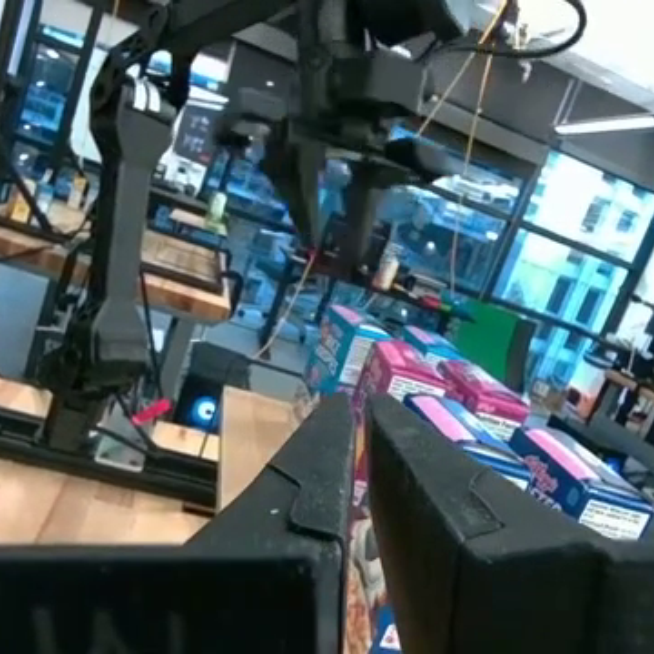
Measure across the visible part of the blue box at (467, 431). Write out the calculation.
Physical span ≈ 7.0 cm
Edge pixels: (423, 397), (529, 479)
Span in pixels = √((529 − 423)² + (479 − 397)²) = 134 px
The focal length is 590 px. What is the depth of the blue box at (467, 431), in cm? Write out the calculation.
Depth = focal length × physical span ÷ span in pixels = 590 × 7.0 ÷ 134 = 30.8 cm
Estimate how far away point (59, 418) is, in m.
0.614
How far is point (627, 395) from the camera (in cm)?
355.9
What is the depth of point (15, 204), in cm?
171.7
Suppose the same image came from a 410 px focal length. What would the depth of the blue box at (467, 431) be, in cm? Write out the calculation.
Depth = focal length × physical span ÷ span in pixels = 410 × 7.0 ÷ 134 = 21.4 cm
